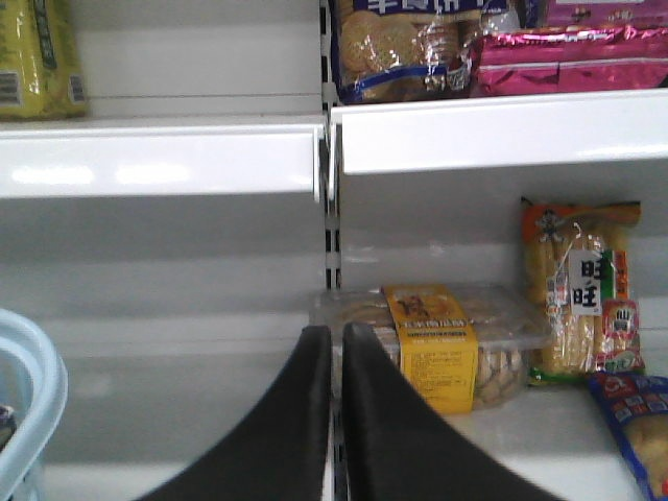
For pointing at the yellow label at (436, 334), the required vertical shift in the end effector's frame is down.
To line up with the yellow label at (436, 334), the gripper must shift right.
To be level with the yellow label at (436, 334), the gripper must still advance 0.329 metres.
